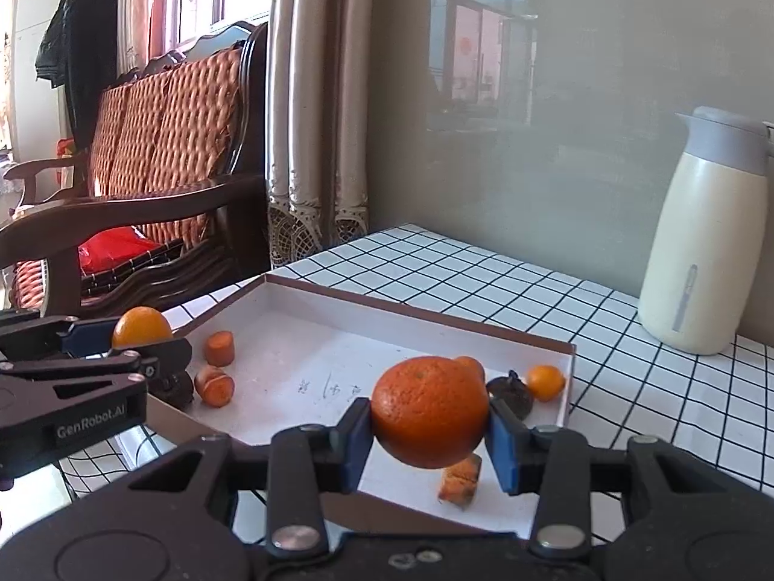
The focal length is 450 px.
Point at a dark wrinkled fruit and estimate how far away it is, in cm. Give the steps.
Position in the image: (502, 384)
Opposite edges: (496, 377), (530, 412)
Span in pixels = sqrt((530 - 496)**2 + (412 - 377)**2) = 49 px
Actual span ~ 4.1 cm
Distance = focal length * actual span / span in pixels = 450 * 4.1 / 49 = 37.7 cm
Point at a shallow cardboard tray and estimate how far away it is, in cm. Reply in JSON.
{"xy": [315, 349], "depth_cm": 43.7}
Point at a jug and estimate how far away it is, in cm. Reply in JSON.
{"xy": [707, 245], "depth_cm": 41.5}
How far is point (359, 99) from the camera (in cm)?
72.4
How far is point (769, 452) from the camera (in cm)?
31.8
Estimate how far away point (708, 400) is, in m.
0.390
